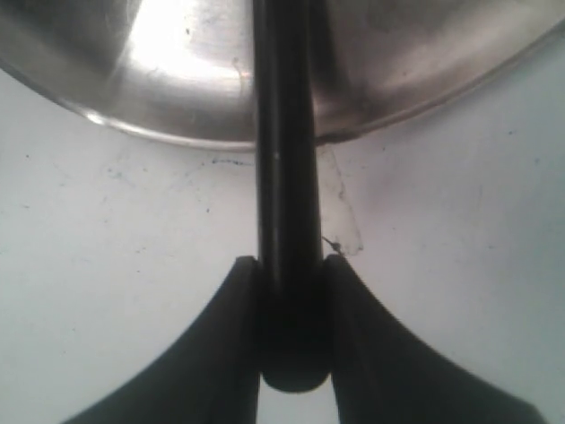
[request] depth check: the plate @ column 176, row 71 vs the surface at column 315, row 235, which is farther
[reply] The plate @ column 176, row 71 is farther.
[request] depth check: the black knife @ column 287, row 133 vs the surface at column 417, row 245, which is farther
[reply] The surface at column 417, row 245 is farther.
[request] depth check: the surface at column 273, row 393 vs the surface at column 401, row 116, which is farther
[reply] The surface at column 401, row 116 is farther.
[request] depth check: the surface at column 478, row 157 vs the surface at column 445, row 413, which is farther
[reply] The surface at column 478, row 157 is farther.
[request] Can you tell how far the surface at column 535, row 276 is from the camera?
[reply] I'd estimate 150 mm.
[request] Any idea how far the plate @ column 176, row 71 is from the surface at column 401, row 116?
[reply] roughly 72 mm
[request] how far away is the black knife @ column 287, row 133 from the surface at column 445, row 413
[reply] About 70 mm, straight-line.
